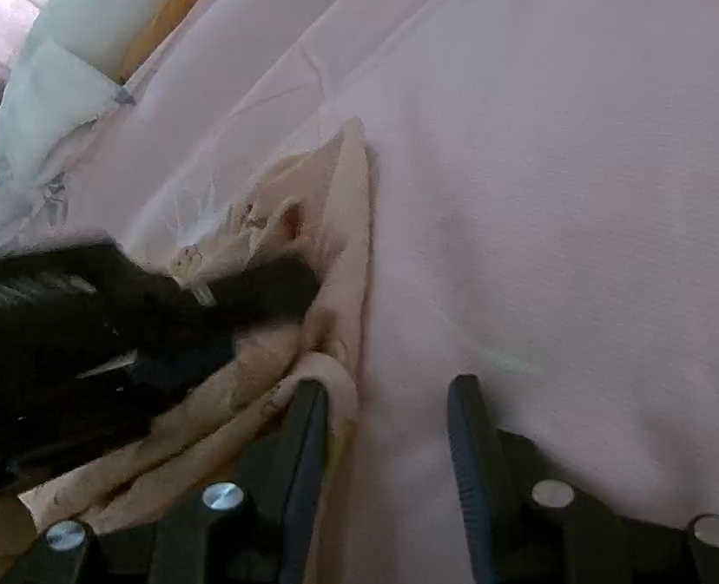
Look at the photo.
foreground pick, the spot at pixel (57, 95) vs the spot at pixel (650, 54): spot at pixel (650, 54)
more distant: the spot at pixel (149, 14) or the spot at pixel (381, 1): spot at pixel (149, 14)
nearer to lens (the spot at pixel (397, 212) / the spot at pixel (227, 314)): spot at pixel (227, 314)
viewer distance to the spot at pixel (359, 207) (centimeters): 16.5
range the spot at pixel (149, 14) to the spot at pixel (227, 314) (centimeters): 56.7
the spot at pixel (397, 212) to the spot at pixel (359, 207) straight line (centimeters): 1.5
